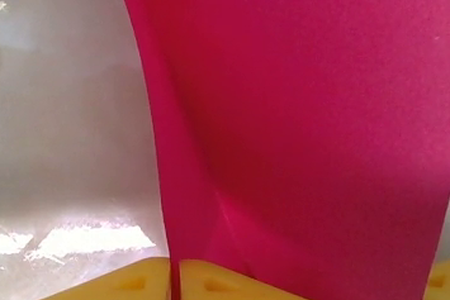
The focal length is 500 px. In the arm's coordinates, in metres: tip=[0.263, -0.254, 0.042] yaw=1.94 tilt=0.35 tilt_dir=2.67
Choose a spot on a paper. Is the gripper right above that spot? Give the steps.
Paper: pixel (320, 46)
Spot straight below the gripper: (144, 213)
Gap right in the picture ≈ 0.028 m
Gap up in the picture ≈ 0.044 m
Picture right, in the arm's axes = (cos(yaw), sin(yaw)) = (cos(1.94), sin(1.94)) = (-0.361, 0.933)
Picture up, in the arm's axes = (-sin(yaw), cos(yaw)) = (-0.933, -0.361)
Move = gap right × picture right + gap up × picture up = 0.028 × (-0.361, 0.933) + 0.044 × (-0.933, -0.361) = (-0.051, 0.010) m
New position = tip + move = (0.263, -0.254) + (-0.051, 0.010) = (0.212, -0.244) m
Distance to move = √((-0.051)² + 0.010²) = 0.052 m
Lined up (within 0.02 m)? 0.052 ≥ 0.02, so no
